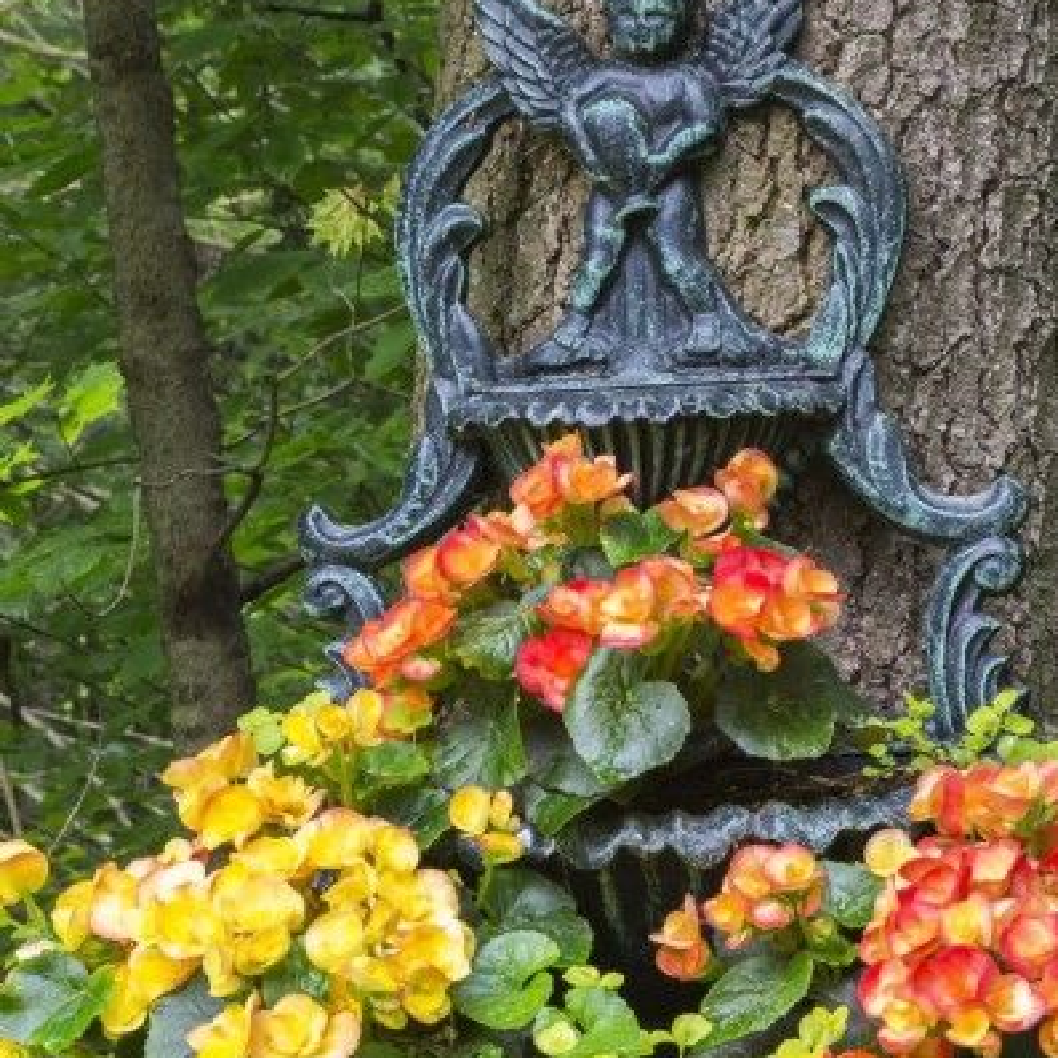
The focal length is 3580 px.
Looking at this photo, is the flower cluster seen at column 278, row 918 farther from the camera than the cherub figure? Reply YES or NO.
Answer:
NO
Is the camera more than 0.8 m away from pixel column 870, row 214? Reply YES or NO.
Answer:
YES
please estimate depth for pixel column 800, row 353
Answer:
About 1.67 m
